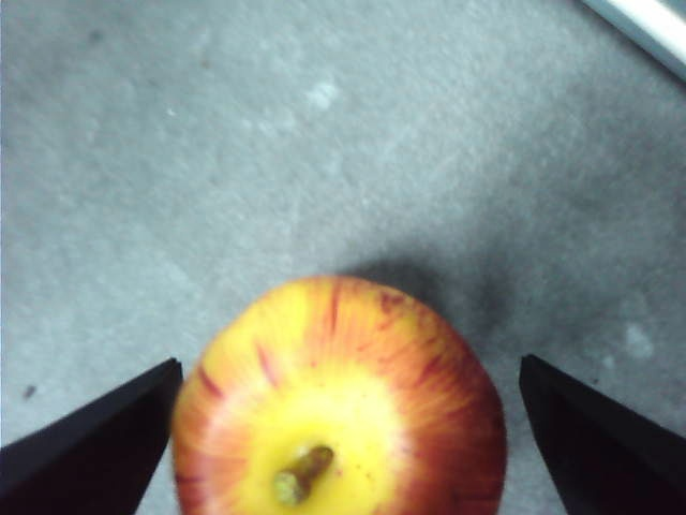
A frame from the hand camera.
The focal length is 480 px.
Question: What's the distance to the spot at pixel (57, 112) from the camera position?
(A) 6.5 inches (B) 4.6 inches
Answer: A

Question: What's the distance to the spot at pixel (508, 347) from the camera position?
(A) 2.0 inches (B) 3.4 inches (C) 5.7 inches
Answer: C

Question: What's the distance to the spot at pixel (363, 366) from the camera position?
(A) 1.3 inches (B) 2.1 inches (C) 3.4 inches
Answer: C

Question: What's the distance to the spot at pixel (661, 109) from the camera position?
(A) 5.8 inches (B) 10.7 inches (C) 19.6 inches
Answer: A

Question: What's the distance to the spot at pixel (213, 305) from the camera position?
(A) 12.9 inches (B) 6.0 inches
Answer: B

